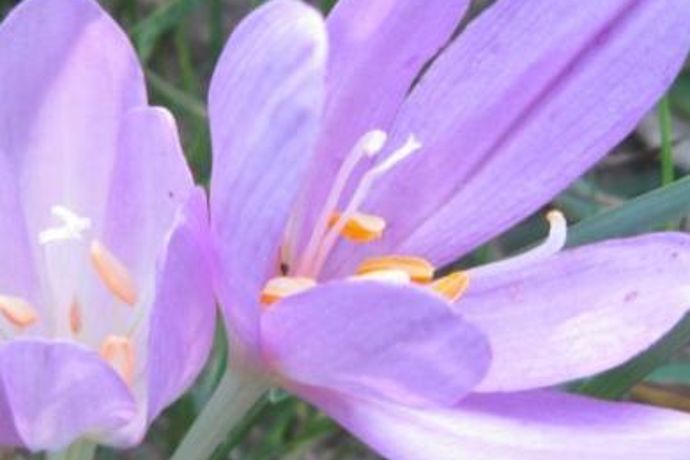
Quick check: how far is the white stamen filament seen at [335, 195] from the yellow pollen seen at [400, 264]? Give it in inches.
0.4
